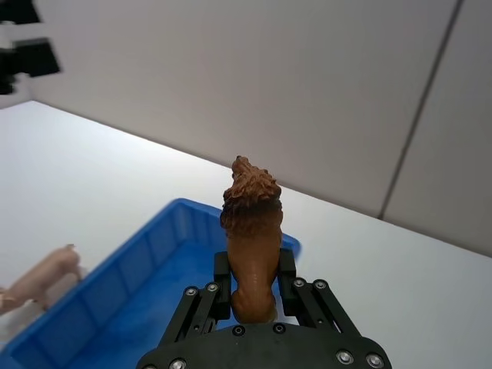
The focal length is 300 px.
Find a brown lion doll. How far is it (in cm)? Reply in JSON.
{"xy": [251, 215], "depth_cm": 15.6}
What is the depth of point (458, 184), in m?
0.394
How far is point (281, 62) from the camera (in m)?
0.438
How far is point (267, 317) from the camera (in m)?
0.146
